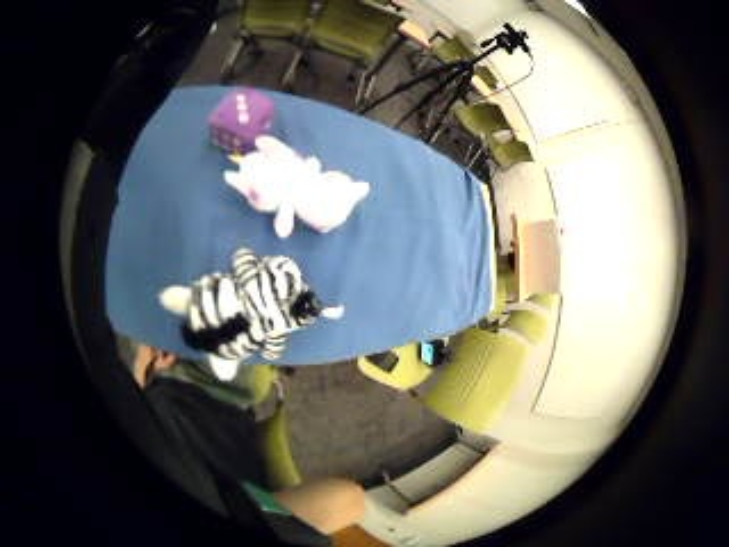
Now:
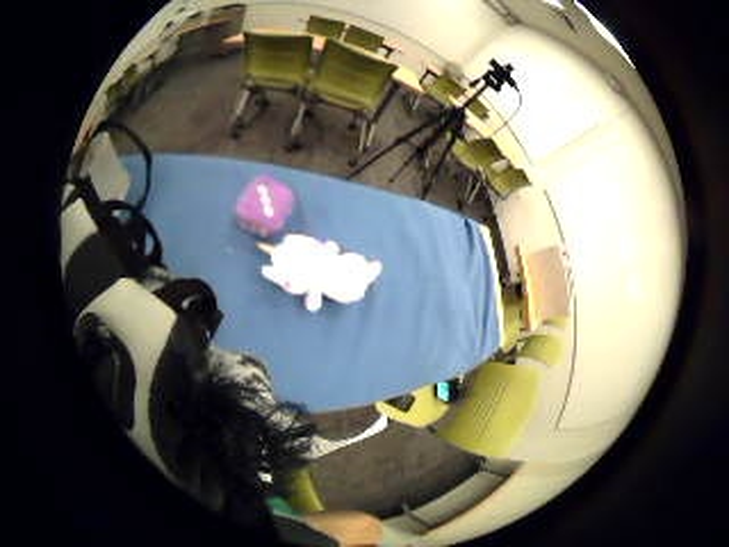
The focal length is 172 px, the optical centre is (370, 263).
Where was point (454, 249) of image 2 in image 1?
[451, 197]
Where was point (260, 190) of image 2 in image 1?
[238, 98]
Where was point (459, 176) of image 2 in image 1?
[459, 141]
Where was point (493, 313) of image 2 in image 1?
[486, 273]
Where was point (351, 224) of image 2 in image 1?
[338, 149]
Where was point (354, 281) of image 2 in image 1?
[333, 195]
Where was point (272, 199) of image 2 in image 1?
[249, 106]
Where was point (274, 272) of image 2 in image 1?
[239, 179]
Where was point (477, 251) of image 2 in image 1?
[475, 206]
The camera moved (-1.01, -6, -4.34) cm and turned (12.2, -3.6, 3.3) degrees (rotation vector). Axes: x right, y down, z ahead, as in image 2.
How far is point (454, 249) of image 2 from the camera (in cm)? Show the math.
In image 1: (451, 197)
Lens distortion: too large to triangulate
Estimated depth ~ 47.4 cm
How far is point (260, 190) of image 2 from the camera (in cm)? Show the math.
In image 1: (238, 98)
Lens distortion: too large to triangulate
Estimated depth ~ 20.6 cm
